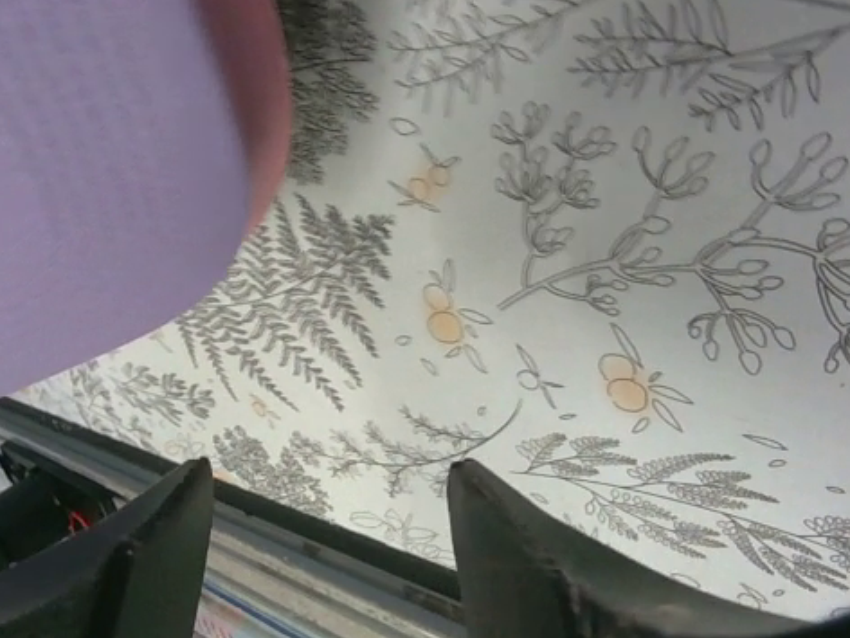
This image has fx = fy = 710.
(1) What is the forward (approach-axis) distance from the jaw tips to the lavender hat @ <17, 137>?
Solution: 4.1 cm
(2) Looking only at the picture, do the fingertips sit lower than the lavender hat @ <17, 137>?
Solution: yes
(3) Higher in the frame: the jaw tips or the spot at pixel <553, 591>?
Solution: the jaw tips
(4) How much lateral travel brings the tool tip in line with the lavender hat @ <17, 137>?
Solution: 6.1 cm to the left
